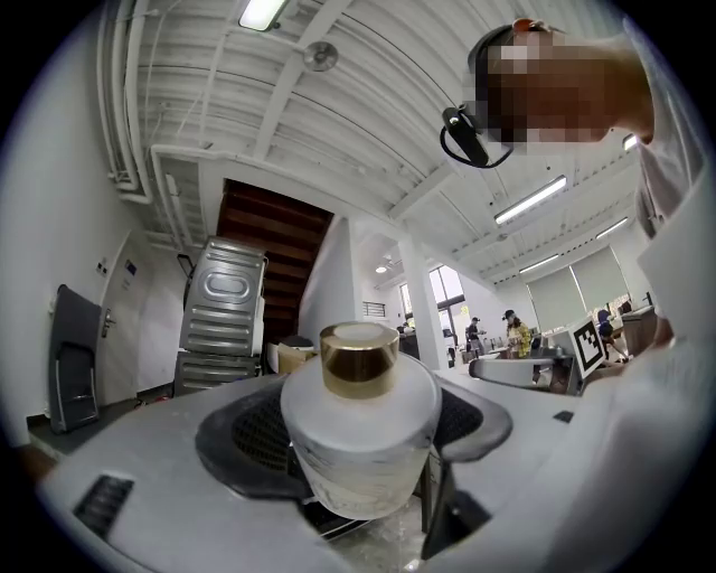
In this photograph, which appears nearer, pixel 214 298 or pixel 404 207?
pixel 214 298

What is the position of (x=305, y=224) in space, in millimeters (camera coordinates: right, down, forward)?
(-671, -791, 2022)

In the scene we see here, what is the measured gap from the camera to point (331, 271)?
6.779 feet

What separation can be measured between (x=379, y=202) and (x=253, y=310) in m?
1.901

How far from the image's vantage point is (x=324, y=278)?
219.0 cm

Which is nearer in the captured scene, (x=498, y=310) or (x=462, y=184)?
(x=462, y=184)

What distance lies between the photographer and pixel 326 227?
6.813 ft

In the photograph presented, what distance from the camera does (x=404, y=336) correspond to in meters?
1.912

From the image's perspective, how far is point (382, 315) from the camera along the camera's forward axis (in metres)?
5.614

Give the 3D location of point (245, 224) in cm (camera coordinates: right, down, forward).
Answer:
(-129.9, -71.4, 166.3)

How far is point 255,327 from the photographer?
1.050 m

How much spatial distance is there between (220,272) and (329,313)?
118.5 centimetres

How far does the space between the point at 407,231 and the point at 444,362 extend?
176.0 cm

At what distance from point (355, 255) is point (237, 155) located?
4.862ft

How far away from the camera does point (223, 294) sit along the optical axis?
97.0 cm

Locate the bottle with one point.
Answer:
(360,438)

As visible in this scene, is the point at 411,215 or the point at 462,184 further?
the point at 411,215

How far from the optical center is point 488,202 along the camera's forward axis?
197.4cm

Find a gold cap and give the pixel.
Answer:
(358, 358)
